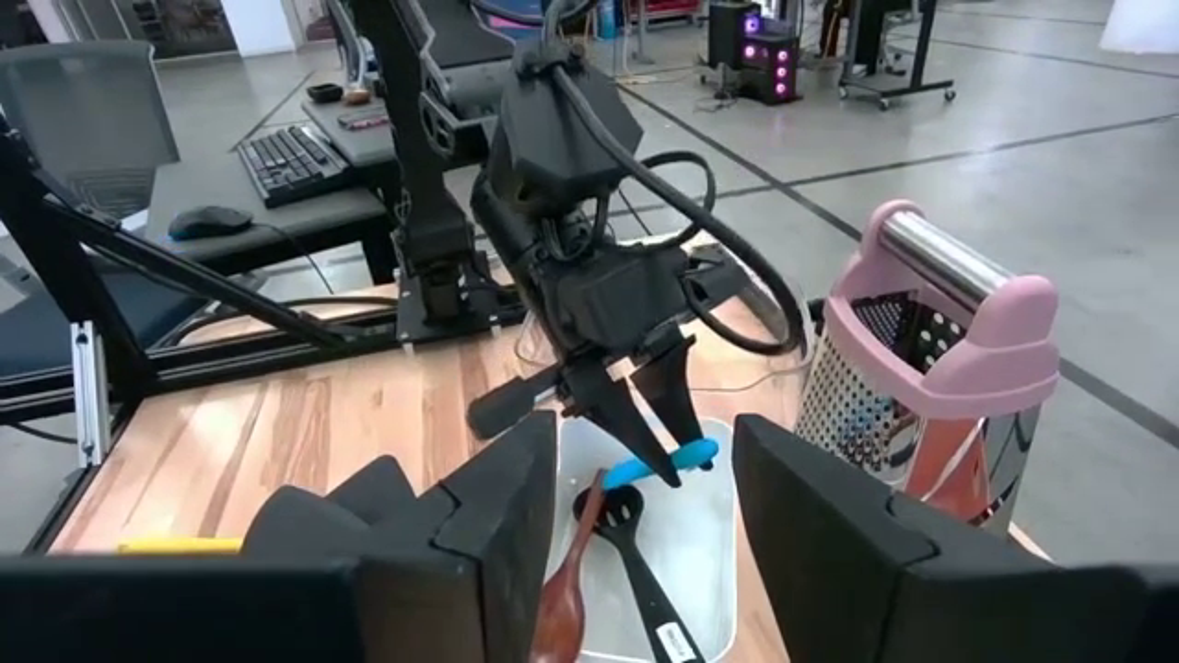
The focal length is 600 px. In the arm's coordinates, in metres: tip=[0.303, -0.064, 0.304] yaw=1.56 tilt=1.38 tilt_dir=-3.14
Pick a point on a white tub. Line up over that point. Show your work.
White tub: pixel (710, 553)
Where the gripper would land: below the picture
Offset right in the picture: about 0.057 m
Offset up in the picture: about 0.215 m
Picture right, in the arm's axes = (cos(yaw), sin(yaw)) = (cos(1.56), sin(1.56)) = (0.011, 1.000)
Picture up, in the arm's axes = (-sin(yaw), cos(yaw)) = (-1.000, 0.011)
Move = offset right * picture right + offset up * picture up = 0.057 * (0.011, 1.000) + 0.215 * (-1.000, 0.011) = (-0.214, 0.059) m
Target = tip + move = (0.303, -0.064) + (-0.214, 0.059) = (0.089, -0.005) m
Length of the move = sqrt((-0.214)^2 + 0.059^2) = 0.222 m
Lined up before the move (within 0.02 m)? 0.222 >= 0.02, so no
